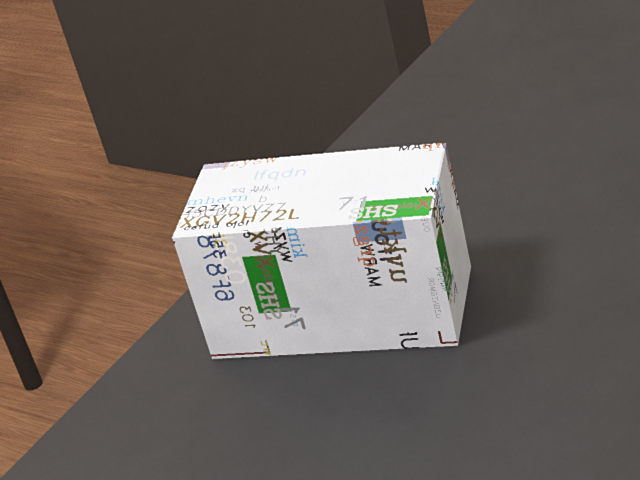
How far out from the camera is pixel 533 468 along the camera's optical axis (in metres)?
0.641

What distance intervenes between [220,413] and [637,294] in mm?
205

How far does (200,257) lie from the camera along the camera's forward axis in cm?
71.4

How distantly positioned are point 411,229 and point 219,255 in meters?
0.093

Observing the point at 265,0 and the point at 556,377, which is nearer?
the point at 556,377

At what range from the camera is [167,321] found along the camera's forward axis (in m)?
0.787

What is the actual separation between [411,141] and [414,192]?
18.9 centimetres

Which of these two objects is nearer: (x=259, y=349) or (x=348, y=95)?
(x=259, y=349)

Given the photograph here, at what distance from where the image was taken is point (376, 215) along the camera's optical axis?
68.7 cm

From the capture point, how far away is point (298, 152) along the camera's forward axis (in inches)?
96.05

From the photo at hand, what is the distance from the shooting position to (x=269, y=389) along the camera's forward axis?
0.723 meters

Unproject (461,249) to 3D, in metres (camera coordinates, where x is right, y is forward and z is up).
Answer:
(0.069, 0.745, -0.005)

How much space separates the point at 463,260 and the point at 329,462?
134 mm

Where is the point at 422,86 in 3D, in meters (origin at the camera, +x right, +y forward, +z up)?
(0.063, 0.932, 0.094)

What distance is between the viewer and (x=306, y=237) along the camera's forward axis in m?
0.696

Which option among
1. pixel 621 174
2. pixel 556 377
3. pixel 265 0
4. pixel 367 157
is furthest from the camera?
pixel 265 0

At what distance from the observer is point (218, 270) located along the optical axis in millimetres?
717
